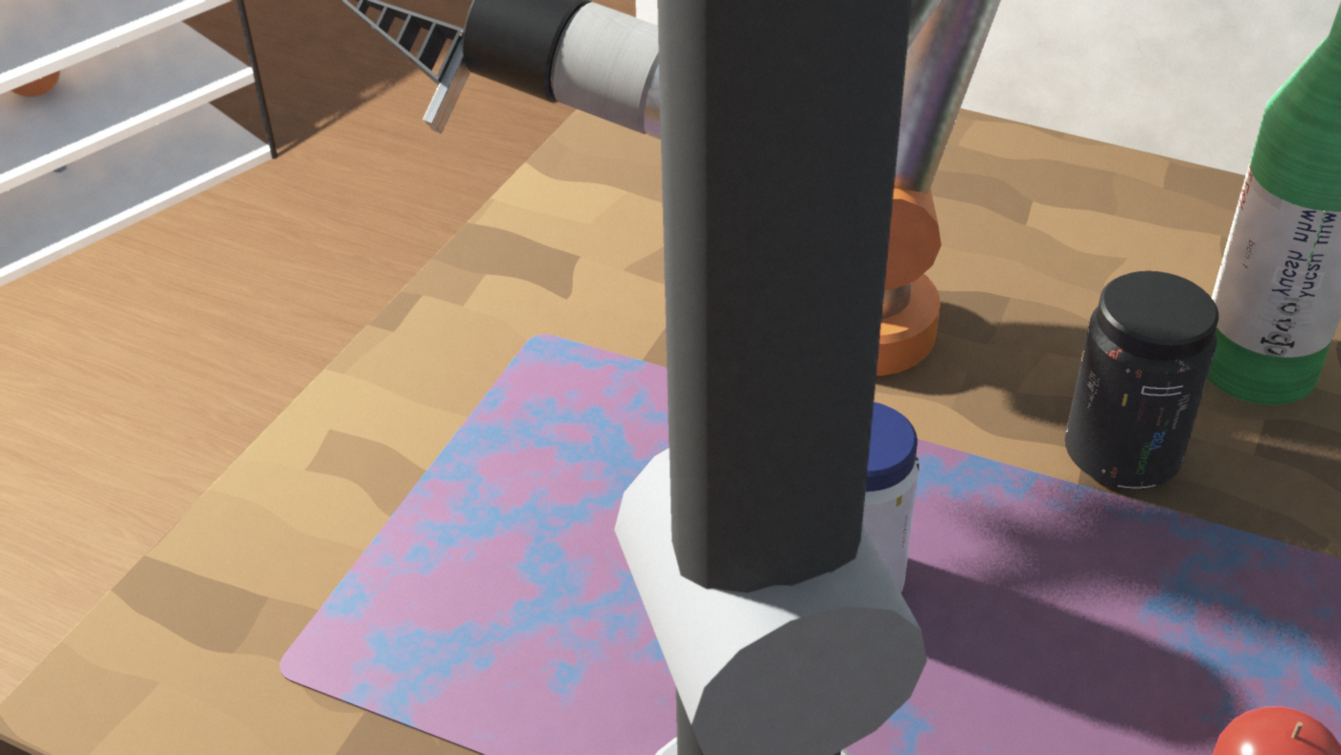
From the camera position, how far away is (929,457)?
37.65 inches

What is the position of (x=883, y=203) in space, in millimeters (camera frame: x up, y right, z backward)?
(52, 64, -472)

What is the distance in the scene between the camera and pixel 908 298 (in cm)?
100.9

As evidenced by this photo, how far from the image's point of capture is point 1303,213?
0.894 metres

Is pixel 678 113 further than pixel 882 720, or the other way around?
pixel 882 720

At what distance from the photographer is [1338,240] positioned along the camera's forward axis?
90.2 cm

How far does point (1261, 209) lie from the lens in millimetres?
913

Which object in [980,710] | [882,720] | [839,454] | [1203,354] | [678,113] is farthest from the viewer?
[1203,354]

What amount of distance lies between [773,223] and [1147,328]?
470 millimetres

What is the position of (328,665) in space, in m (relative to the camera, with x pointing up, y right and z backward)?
(-0.156, -0.185, -0.846)

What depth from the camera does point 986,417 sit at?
38.74 inches

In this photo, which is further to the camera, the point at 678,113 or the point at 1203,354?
the point at 1203,354

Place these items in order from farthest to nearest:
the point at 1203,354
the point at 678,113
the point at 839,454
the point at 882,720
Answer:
the point at 1203,354 > the point at 882,720 > the point at 839,454 > the point at 678,113

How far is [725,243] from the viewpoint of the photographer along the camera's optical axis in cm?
46.7

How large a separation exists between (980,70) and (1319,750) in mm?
643

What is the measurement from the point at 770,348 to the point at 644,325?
1.870 ft

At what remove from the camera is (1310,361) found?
0.969 meters

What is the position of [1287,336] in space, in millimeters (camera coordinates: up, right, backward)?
(25, 375, -951)

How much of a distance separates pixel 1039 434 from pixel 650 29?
361 mm

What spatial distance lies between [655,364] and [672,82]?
582mm

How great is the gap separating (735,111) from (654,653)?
1.547 ft

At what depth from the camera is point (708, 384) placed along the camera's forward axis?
50.8 centimetres
